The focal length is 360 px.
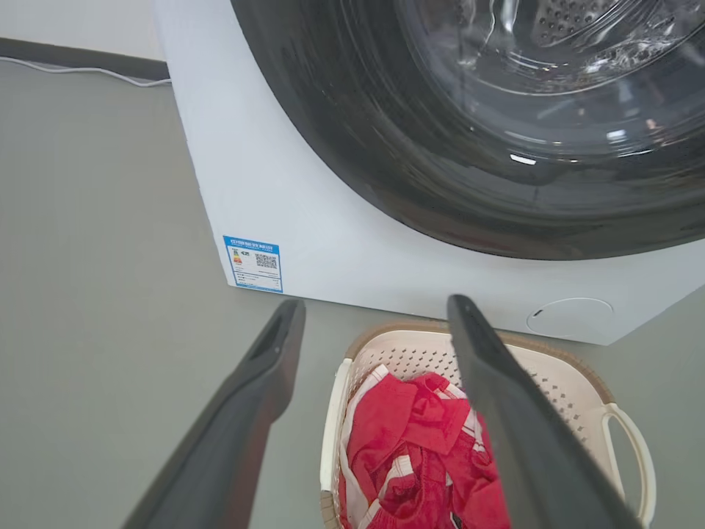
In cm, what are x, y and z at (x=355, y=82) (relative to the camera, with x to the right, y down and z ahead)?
(0.3, -15.0, 30.0)

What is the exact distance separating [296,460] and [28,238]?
0.593m

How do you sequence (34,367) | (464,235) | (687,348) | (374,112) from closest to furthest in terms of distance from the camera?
(374,112)
(464,235)
(34,367)
(687,348)

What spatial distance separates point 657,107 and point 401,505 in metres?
0.481

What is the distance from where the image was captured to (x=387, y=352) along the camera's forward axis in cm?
45.8

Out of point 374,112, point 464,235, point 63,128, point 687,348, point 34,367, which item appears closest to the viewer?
point 374,112

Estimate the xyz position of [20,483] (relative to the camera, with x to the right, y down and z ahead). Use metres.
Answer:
(-0.397, 0.262, 0.425)

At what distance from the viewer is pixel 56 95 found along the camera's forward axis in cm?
87.1

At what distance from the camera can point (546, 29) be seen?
293mm

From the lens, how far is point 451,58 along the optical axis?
0.305 m

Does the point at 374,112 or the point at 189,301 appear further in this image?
the point at 189,301

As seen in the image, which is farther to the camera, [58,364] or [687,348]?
[687,348]

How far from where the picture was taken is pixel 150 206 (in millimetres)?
713

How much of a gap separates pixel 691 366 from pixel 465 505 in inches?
23.20

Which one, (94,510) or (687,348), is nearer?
(94,510)

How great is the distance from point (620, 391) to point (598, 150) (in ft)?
1.555

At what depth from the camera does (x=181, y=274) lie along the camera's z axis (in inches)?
24.79

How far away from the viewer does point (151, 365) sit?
0.529 meters

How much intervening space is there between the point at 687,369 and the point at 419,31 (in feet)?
2.573

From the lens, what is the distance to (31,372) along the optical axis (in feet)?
1.667

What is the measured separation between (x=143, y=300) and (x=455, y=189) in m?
0.513

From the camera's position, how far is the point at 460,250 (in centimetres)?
45.8

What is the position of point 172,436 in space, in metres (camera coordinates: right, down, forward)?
(-0.232, 0.223, 0.471)
